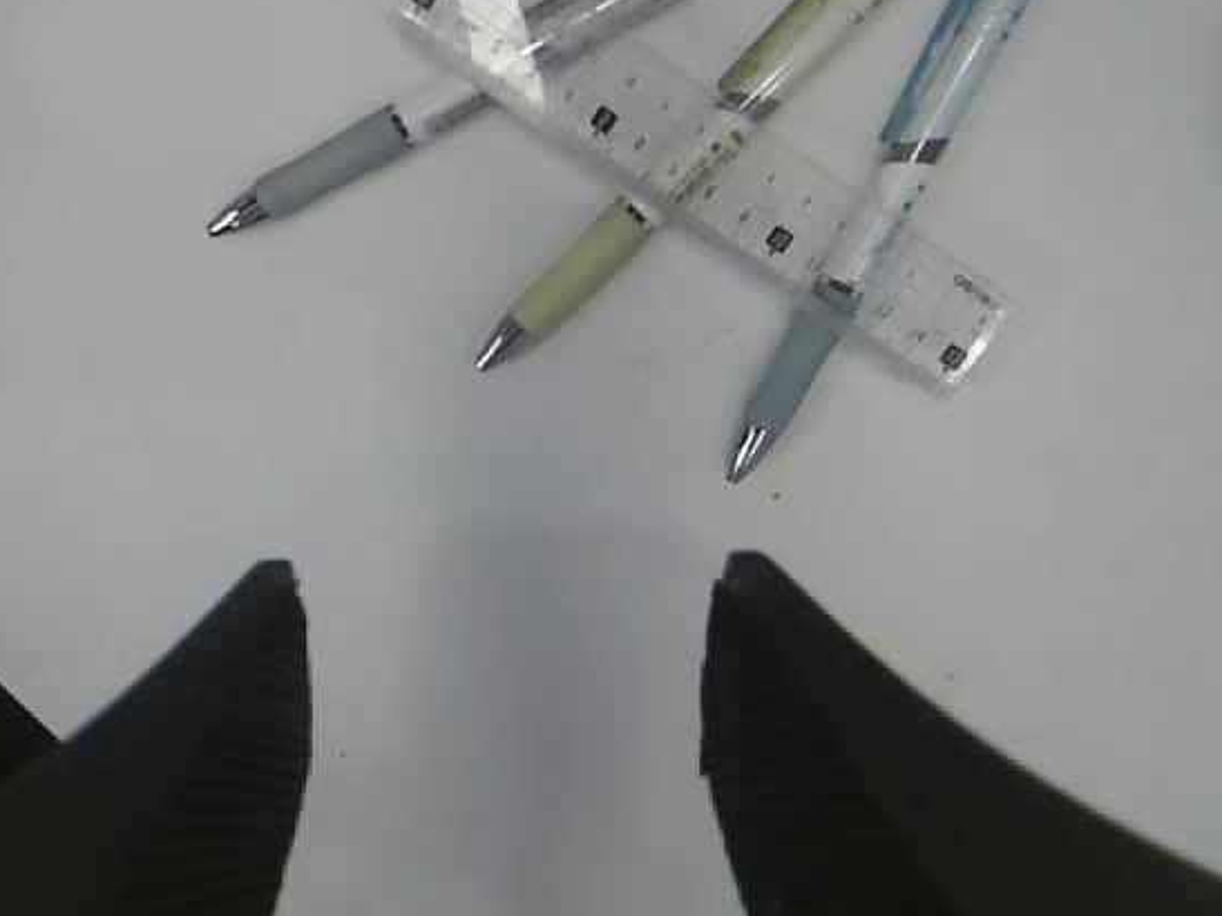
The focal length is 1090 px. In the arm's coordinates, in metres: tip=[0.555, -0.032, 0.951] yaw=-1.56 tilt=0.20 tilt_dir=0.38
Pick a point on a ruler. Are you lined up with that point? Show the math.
Ruler: pixel (769, 217)
Where the gripper would land: (535, 314)
Gap right in the picture ≈ 0.056 m
Gap up in the picture ≈ 0.023 m
Picture right, in the arm's axes = (cos(yaw), sin(yaw)) = (cos(-1.56), sin(-1.56)) = (0.011, -1.000)
Picture up, in the arm's axes = (-sin(yaw), cos(yaw)) = (1.000, 0.011)
Move = gap right × picture right + gap up × picture up = 0.056 × (0.011, -1.000) + 0.023 × (1.000, 0.011) = (0.024, -0.056) m
Target = tip + move = (0.555, -0.032) + (0.024, -0.056) = (0.579, -0.088) m
Length of the move = √(0.024² + (-0.056)²) = 0.061 m
Lined up (within 0.02 m)? 0.061 ≥ 0.02, so no
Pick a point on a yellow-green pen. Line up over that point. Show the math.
Yellow-green pen: pixel (579, 262)
Where the gripper would land: (535, 314)
Gap right in the picture ≈ 0.011 m
Gap up in the picture ≈ 0.013 m
Picture right, in the arm's axes = (cos(yaw), sin(yaw)) = (cos(-1.56), sin(-1.56)) = (0.011, -1.000)
Picture up, in the arm's axes = (-sin(yaw), cos(yaw)) = (1.000, 0.011)
Move = gap right × picture right + gap up × picture up = 0.011 × (0.011, -1.000) + 0.013 × (1.000, 0.011) = (0.013, -0.011) m
Target = tip + move = (0.555, -0.032) + (0.013, -0.011) = (0.568, -0.043) m
Length of the move = √(0.013² + (-0.011)²) = 0.017 m
Lined up before moving (within 0.02 m)? 0.017 < 0.02, so yes
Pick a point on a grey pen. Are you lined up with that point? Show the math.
Grey pen: pixel (378, 144)
Where the gripper would land: (535, 314)
Gap right in the picture ≈ -0.038 m
Gap up in the picture ≈ 0.041 m
Picture right, in the arm's axes = (cos(yaw), sin(yaw)) = (cos(-1.56), sin(-1.56)) = (0.011, -1.000)
Picture up, in the arm's axes = (-sin(yaw), cos(yaw)) = (1.000, 0.011)
Move = gap right × picture right + gap up × picture up = -0.038 × (0.011, -1.000) + 0.041 × (1.000, 0.011) = (0.041, 0.038) m
Target = tip + move = (0.555, -0.032) + (0.041, 0.038) = (0.596, 0.006) m
Length of the move = √(0.041² + 0.038²) = 0.056 m
Lined up (within 0.02 m)? 0.056 ≥ 0.02, so no
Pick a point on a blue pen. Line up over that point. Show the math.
Blue pen: pixel (803, 345)
Where the gripper would land: (535, 314)
Gap right in the picture ≈ 0.066 m
Gap up in the picture ≈ -0.007 m
Picture right, in the arm's axes = (cos(yaw), sin(yaw)) = (cos(-1.56), sin(-1.56)) = (0.011, -1.000)
Picture up, in the arm's axes = (-sin(yaw), cos(yaw)) = (1.000, 0.011)
Move = gap right × picture right + gap up × picture up = 0.066 × (0.011, -1.000) + (-0.007) × (1.000, 0.011) = (-0.006, -0.066) m
Target = tip + move = (0.555, -0.032) + (-0.006, -0.066) = (0.549, -0.098) m
Length of the move = √((-0.006)² + (-0.066)²) = 0.066 m
Lined up before moving (within 0.02 m)? 0.066 ≥ 0.02, so no
